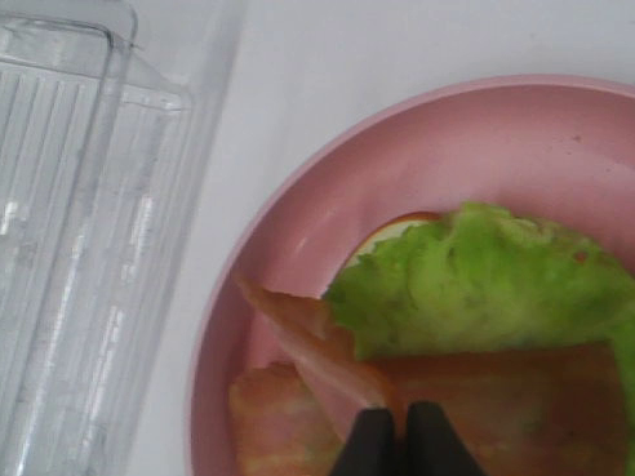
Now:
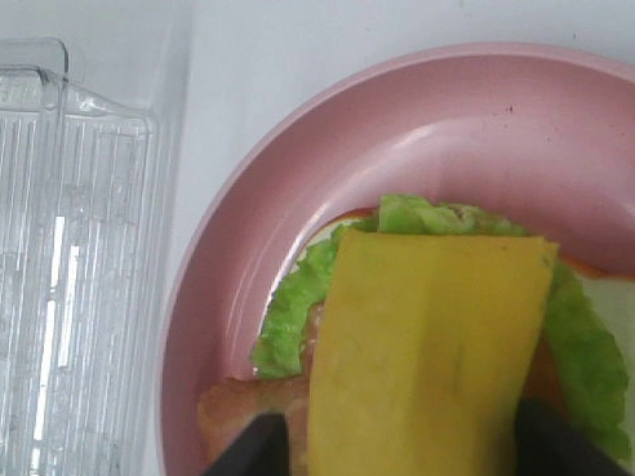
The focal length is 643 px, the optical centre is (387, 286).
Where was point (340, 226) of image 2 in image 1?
[410, 226]
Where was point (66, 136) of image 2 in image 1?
[82, 100]
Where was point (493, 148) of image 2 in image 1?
[554, 173]
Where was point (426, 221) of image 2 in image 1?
[506, 231]
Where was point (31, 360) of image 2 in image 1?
[46, 326]
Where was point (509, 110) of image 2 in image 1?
[575, 141]
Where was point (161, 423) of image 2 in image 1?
[196, 401]
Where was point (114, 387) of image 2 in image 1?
[110, 365]
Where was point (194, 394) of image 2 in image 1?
[228, 374]
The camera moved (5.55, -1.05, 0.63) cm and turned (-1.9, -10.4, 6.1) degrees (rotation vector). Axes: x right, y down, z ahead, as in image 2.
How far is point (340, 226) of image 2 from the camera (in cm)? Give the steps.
Same point in image 1: (410, 226)
Lens distortion: small
Without the rotation = (410, 226) rotated by (1.9, 10.4, -6.1) degrees = (521, 194)
Disparity in x = 521 - 340 = 181 px
Pixels from centre = 521 - 387 = 134 px
Depth = (focal length * move right - pixels from centre * move ahead) / disparity = (643 * 5.55 - 134 * 0.63) / 181 = (3568.65 - 84.42) / 181 = 3484.23 / 181 = 19.2 cm
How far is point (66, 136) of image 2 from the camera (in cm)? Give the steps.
Same point in image 1: (82, 100)
Lens distortion: small
Without the rotation = (82, 100) rotated by (1.9, 10.4, -6.1) degrees = (195, 116)
Disparity in x = 195 - 66 = 129 px
Pixels from centre = 195 - 387 = -192 px
Depth = (focal length * move right - pixels from centre * move ahead) / disparity = (643 * 5.55 - (-192) * 0.63) / 129 = (3568.65 - (-120.96)) / 129 = 3689.61 / 129 = 28.6 cm
